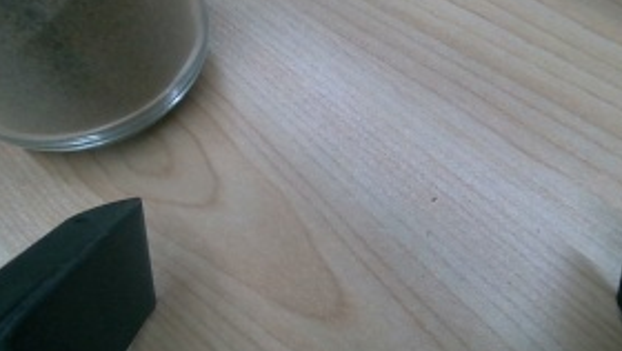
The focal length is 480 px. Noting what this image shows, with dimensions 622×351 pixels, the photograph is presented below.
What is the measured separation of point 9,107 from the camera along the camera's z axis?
0.095 meters

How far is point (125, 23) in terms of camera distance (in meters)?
0.090

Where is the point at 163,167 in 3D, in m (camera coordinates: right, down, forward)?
(-0.033, -0.002, 0.111)

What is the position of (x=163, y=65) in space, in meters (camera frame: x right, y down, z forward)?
(-0.031, -0.023, 0.103)

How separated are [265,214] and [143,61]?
0.130ft

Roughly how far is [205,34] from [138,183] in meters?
0.038

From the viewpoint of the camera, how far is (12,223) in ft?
0.348

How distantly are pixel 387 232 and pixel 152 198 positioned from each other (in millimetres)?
52

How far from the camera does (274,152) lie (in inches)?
4.40

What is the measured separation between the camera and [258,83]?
0.120 metres

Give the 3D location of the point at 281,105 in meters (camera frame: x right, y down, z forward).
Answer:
(-0.007, -0.017, 0.117)

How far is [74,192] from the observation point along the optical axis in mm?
109

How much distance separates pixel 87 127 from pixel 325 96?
5.3 centimetres

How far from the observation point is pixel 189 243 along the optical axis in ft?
0.337

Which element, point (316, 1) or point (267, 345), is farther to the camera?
point (316, 1)

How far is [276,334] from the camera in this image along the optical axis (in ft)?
0.307

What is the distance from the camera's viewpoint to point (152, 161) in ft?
0.367

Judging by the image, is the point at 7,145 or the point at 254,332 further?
the point at 7,145

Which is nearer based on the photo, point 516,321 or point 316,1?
point 516,321

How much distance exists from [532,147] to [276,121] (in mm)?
60
